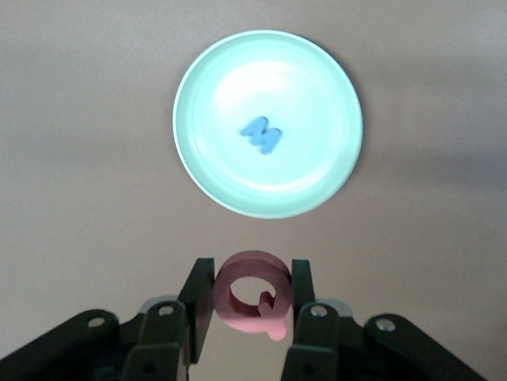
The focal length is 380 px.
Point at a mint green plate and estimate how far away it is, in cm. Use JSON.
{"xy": [269, 119], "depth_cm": 41.9}
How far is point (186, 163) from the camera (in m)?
0.42
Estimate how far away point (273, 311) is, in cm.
15.0
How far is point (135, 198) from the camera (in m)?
0.47
